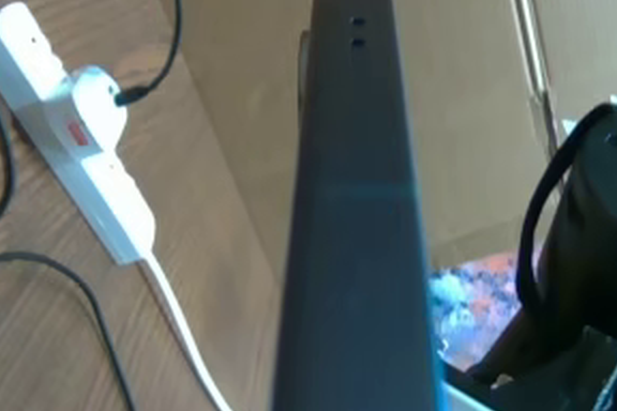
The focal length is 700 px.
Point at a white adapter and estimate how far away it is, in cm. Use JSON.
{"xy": [65, 108], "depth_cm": 46.3}
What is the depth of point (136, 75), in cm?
71.9
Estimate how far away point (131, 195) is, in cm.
56.5
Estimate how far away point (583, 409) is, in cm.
14.9
